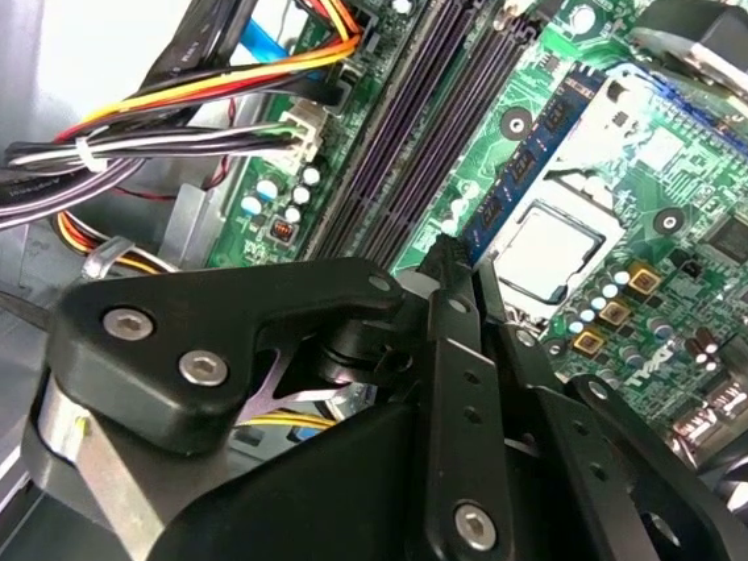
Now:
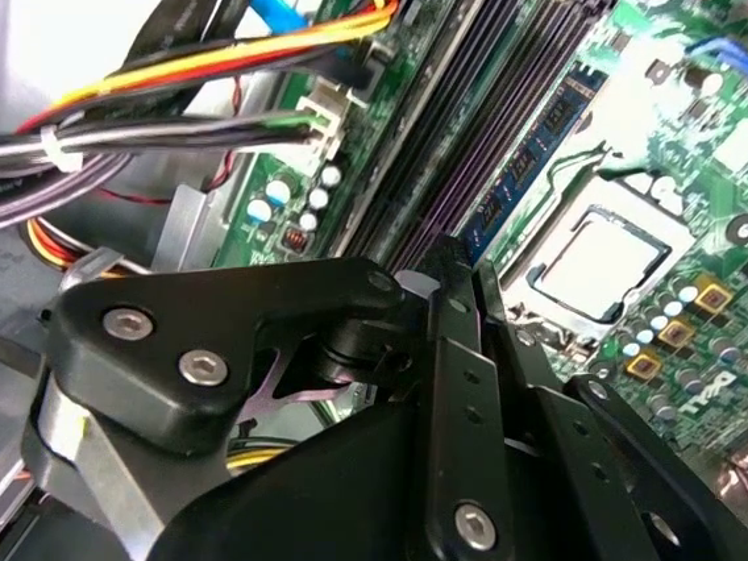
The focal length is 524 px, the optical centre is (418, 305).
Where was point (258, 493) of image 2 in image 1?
on the gripper
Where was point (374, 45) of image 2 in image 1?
[345, 67]
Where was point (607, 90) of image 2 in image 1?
[544, 103]
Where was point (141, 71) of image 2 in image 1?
[154, 94]
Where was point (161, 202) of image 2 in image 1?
[167, 198]
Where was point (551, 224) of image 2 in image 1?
[501, 217]
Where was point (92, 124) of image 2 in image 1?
[115, 135]
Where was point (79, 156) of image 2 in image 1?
[104, 159]
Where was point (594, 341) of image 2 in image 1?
[544, 320]
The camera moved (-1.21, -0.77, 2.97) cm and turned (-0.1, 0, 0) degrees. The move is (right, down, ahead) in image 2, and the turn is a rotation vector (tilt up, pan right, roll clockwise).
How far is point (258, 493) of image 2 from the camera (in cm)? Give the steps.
In image 1: it moves with the camera, so can't triangulate
Depth ≈ 6.3 cm
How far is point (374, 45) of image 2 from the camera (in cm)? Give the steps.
In image 1: (345, 67)
Lens distortion: small
Corrected for the turn = (345, 67) rotated by (0.1, 0, 0) degrees = (345, 66)
Parallax in x = 345 - 374 = -29 px
Pixels from centre = 345 - 418 = -73 px
Depth = (focal length * move right - pixels from centre * move ahead) / parallax = (524 * (-1.21) - (-73) * 2.97) / (-29) = (-634.04 - (-216.81)) / (-29) = -417.23 / (-29) = 14.4 cm
